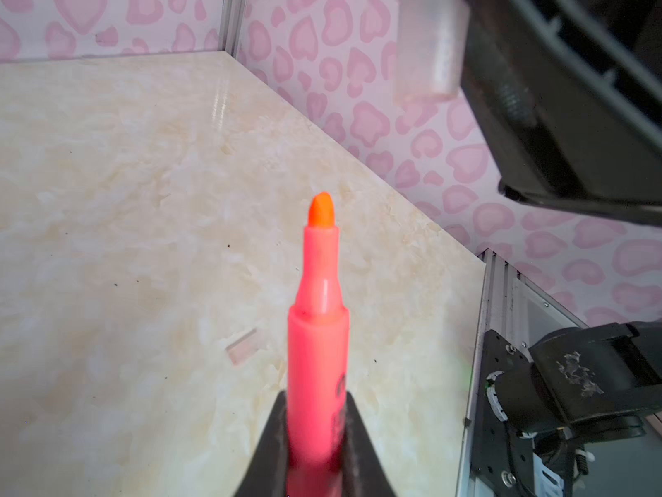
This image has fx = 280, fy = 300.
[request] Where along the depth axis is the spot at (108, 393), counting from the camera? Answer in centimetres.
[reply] I'd say 20.2 centimetres.
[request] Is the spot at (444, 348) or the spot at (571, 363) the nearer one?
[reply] The spot at (571, 363) is nearer.
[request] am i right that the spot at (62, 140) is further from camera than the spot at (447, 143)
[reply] No
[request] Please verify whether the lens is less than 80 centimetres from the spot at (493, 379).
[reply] Yes
